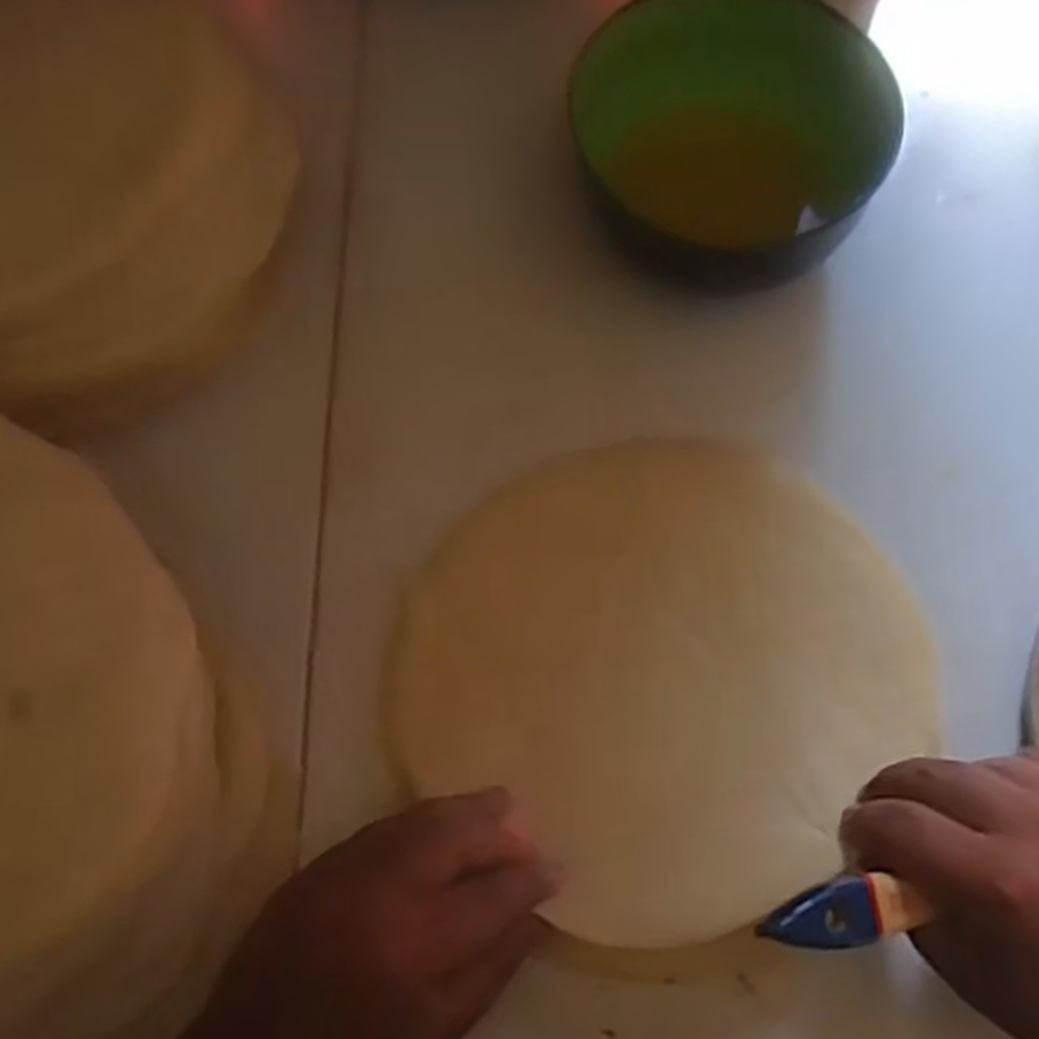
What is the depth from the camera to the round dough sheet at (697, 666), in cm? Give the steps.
Edge pixels: (385, 701), (942, 701)
True size parallel to the image plane ≈ 23.8 cm
Apparent size = 942 − 385 = 557 px
Focal length ≈ 1050 px
Distance from the camera = focal length × true size ÷ apparent size = 1050 × 23.8 ÷ 557 = 44.9 cm
